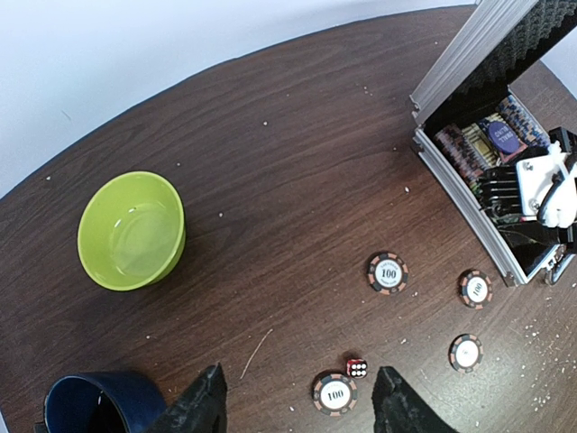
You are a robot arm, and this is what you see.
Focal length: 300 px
- Please verify whether the lens is less than 60 centimeters from the point at (389, 266).
1. Yes
2. No
- 1
- Please verify whether the lens is less than 10 centimeters from the point at (284, 216).
1. No
2. Yes
- 1
- Please verify whether the lens is less than 67 centimeters from the point at (300, 36).
1. No
2. Yes
- 2
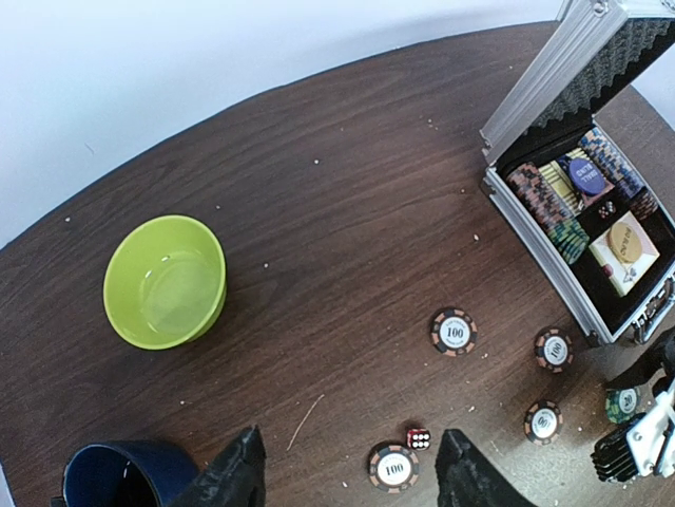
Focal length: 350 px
- Please verify whether the lens is less than 53 centimeters from the point at (342, 352).
1. Yes
2. No
- 1
- Please verify whether the lens is less than 72 centimeters from the point at (69, 310).
1. No
2. Yes
- 2
- Please verify whether the lens is less than 80 centimeters from the point at (630, 90).
1. Yes
2. No
- 1
